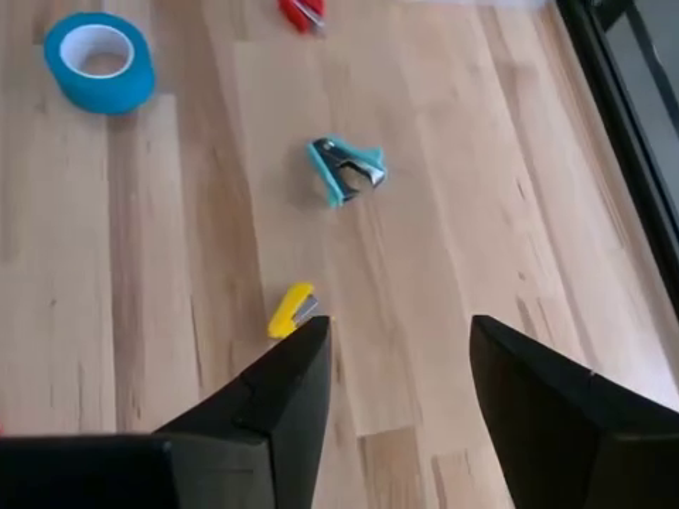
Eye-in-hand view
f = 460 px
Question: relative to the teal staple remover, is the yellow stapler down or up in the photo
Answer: down

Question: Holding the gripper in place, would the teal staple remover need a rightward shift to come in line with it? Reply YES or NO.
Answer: YES

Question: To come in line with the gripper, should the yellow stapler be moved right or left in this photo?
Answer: right

